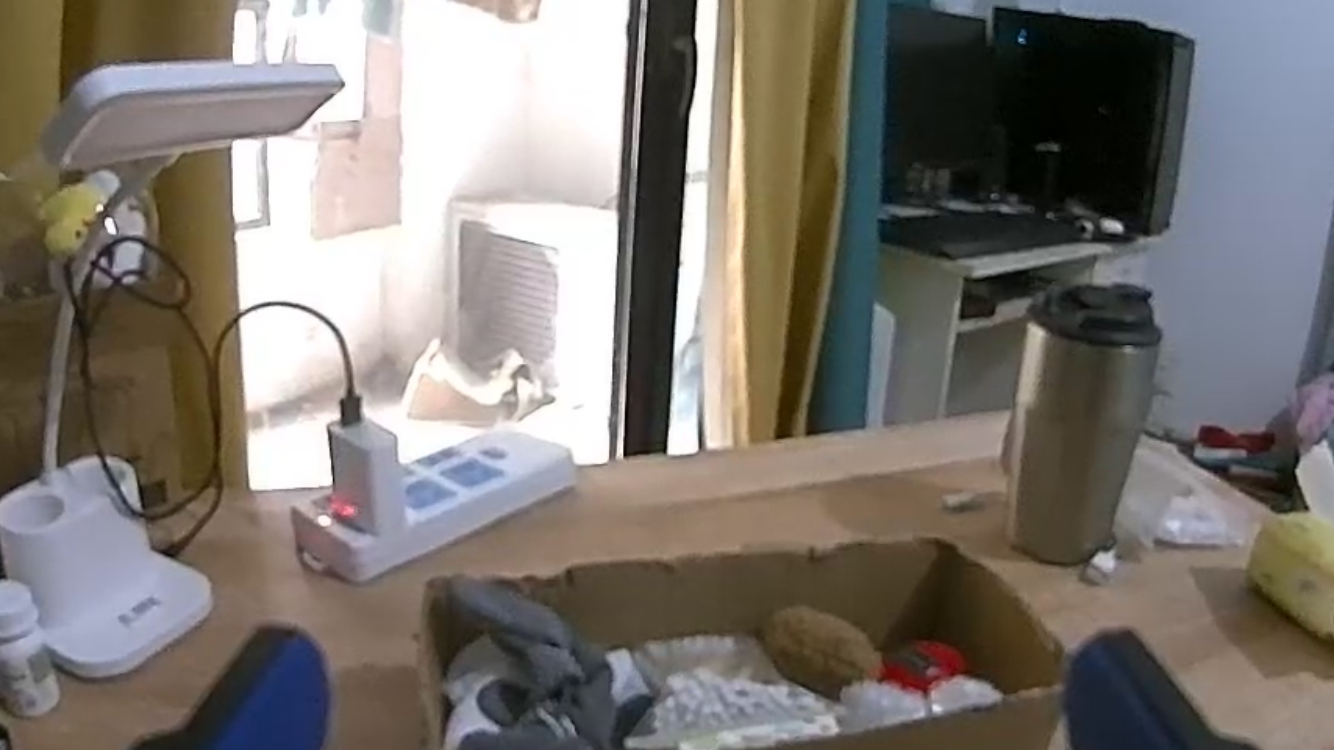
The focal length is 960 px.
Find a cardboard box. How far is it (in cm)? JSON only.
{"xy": [898, 592], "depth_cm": 47.2}
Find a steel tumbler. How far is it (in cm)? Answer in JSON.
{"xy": [1089, 346], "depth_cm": 51.9}
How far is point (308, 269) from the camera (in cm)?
251.7
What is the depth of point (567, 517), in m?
0.618
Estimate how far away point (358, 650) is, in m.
0.463
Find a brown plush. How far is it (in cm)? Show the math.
Pixel: (820, 649)
Edge pixels: (764, 626), (877, 677)
Apparent size = sqrt((877 - 764)^2 + (677 - 626)^2) = 124 px
Real size: about 5.5 cm
Distance from the camera = focal length * real size / apparent size = 960 * 5.5 / 124 = 42.6 cm
